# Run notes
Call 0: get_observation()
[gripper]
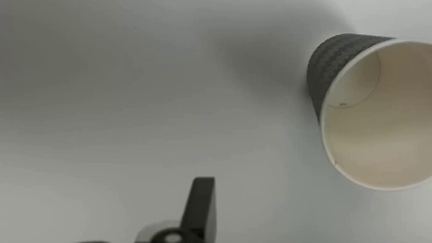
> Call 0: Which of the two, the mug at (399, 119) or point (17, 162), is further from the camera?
point (17, 162)
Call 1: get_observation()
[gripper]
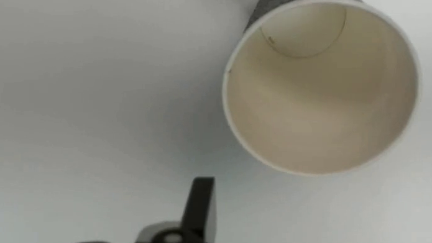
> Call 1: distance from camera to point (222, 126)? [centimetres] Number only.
37.0
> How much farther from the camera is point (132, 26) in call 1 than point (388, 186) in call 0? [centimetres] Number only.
7.9
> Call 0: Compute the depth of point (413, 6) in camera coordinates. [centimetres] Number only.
35.5
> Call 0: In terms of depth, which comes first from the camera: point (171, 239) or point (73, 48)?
point (171, 239)
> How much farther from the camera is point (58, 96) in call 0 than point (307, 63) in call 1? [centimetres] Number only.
5.9
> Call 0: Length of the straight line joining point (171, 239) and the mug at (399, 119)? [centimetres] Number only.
25.0
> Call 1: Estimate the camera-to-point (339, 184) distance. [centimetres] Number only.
38.9
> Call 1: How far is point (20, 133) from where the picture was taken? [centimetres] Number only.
38.9
